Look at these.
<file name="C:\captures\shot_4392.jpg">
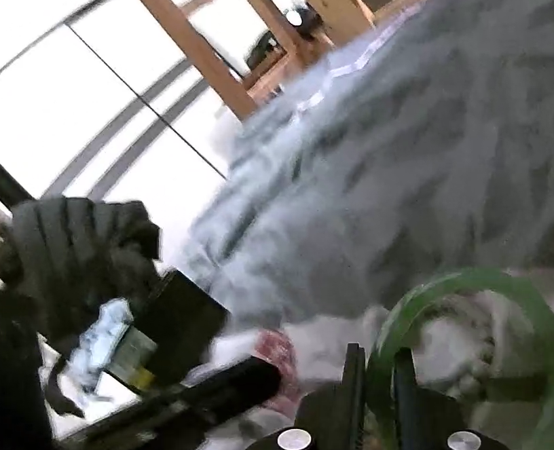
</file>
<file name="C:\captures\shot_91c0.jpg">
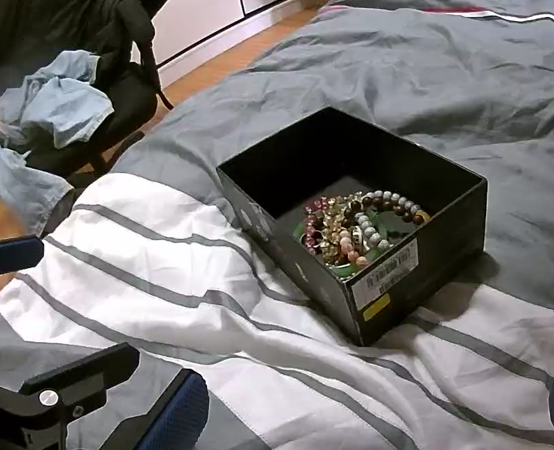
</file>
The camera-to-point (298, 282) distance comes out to 29.7 centimetres.
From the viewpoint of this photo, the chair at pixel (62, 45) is 111.0 centimetres away.
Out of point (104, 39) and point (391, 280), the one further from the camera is point (104, 39).
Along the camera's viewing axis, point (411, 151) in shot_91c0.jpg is 29.1 centimetres out.
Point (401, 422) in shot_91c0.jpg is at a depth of 19.2 centimetres.
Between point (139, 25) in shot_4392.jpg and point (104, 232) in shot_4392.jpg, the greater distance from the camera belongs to point (139, 25) in shot_4392.jpg.
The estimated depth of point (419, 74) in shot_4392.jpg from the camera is 40.0 centimetres.
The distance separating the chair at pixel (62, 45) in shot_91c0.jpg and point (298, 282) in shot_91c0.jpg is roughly 124.0 centimetres.
